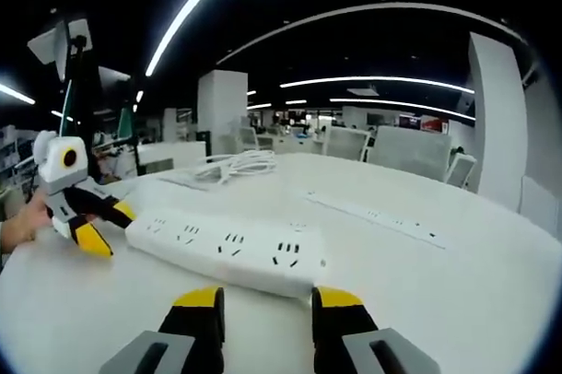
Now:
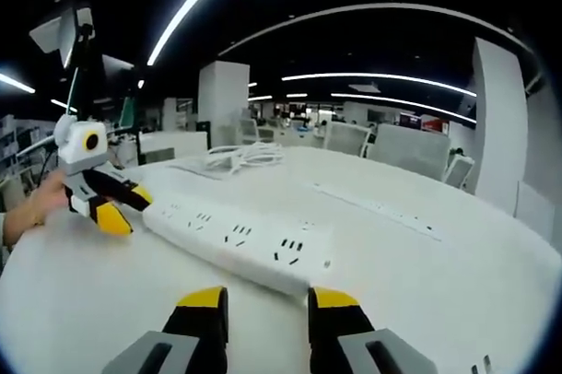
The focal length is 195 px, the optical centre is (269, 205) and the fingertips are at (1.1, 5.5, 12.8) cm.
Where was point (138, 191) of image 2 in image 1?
[120, 207]
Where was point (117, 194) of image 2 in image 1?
[100, 211]
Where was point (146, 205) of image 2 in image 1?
[129, 222]
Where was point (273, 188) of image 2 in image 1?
[262, 197]
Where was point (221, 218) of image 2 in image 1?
[211, 229]
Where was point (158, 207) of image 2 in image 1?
[142, 223]
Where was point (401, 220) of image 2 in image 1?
[400, 228]
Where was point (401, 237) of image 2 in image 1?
[399, 246]
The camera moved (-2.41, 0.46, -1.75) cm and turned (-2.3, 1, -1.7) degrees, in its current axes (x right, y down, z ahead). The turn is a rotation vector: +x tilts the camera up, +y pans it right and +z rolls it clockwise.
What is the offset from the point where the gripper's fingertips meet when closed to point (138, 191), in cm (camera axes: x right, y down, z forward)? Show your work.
Same point in image 1: (120, 207)
Lens distortion: too large to triangulate
Depth by eye: about 21.9 cm
Right of the camera: about -17.5 cm
Down from the camera: about -2.0 cm
Offset = (right, down, depth) - fingertips = (-17.5, -2.0, 21.9) - (1.1, 5.5, 12.8) = (-18.6, -7.5, 9.1) cm
Would closing now pinch that exact spot? no
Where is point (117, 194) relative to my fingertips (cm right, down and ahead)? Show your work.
Same point in image 1: (100, 211)
Lens distortion: too large to triangulate
Depth by eye: about 20.3 cm
Right of the camera: about -20.3 cm
Down from the camera: about -1.5 cm
Offset = (right, down, depth) - fingertips = (-20.3, -1.5, 20.3) - (1.1, 5.5, 12.8) = (-21.4, -7.0, 7.5) cm
Would closing now pinch that exact spot? no
